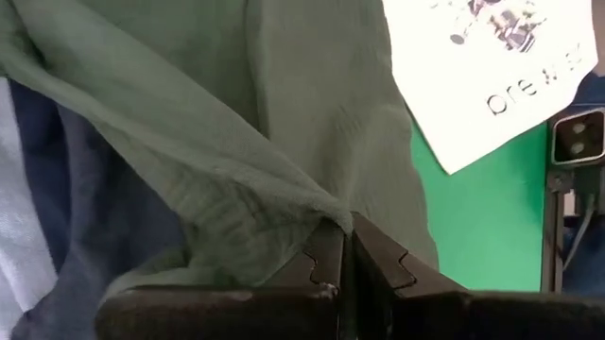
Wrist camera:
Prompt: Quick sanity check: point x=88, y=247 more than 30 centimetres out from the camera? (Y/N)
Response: N

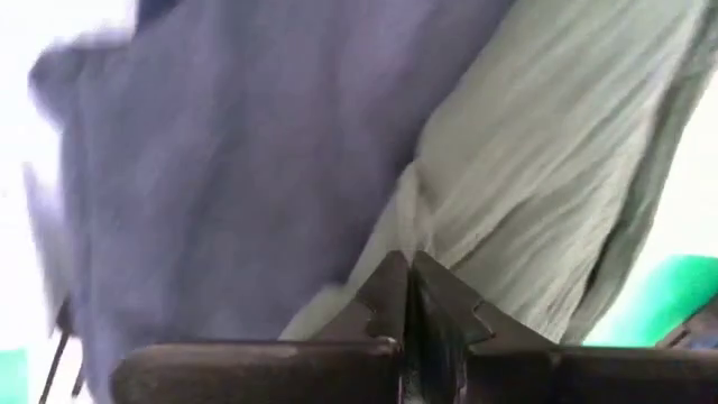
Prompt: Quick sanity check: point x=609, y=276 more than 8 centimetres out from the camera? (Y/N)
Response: Y

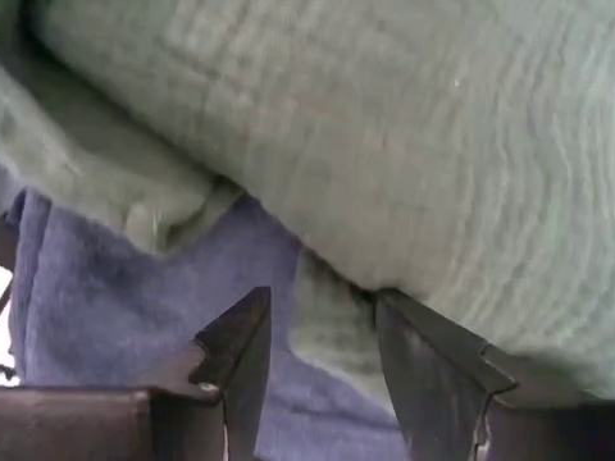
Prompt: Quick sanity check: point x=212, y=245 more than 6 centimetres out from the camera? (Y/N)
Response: Y

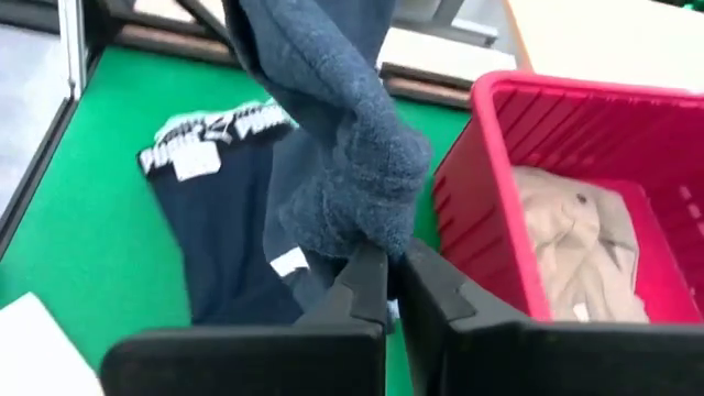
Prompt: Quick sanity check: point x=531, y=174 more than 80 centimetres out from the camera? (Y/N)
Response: N

